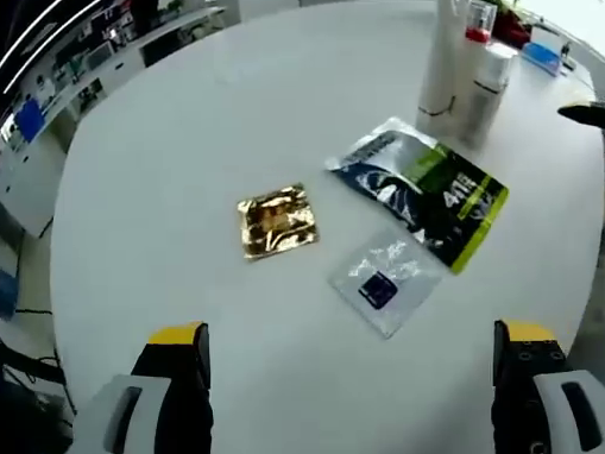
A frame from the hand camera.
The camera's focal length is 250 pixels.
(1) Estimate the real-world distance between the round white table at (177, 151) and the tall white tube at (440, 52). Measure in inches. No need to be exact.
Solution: Approx. 13in
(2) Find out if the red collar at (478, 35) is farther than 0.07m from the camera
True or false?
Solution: True
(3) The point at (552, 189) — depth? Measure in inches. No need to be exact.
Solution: Approx. 7in
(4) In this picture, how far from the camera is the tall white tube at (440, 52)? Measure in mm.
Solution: Approx. 159mm
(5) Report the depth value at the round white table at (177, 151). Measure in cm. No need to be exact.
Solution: Approx. 30cm
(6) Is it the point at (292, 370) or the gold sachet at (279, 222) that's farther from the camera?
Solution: The gold sachet at (279, 222)
